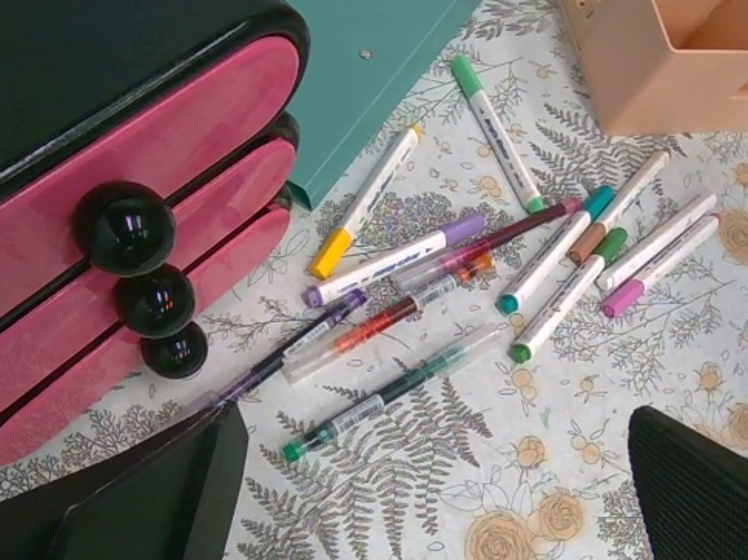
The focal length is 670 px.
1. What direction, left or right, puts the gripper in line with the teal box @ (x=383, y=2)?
left
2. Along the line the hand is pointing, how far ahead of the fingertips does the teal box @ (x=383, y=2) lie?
37.3 cm
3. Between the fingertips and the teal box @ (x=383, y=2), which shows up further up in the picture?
the teal box @ (x=383, y=2)
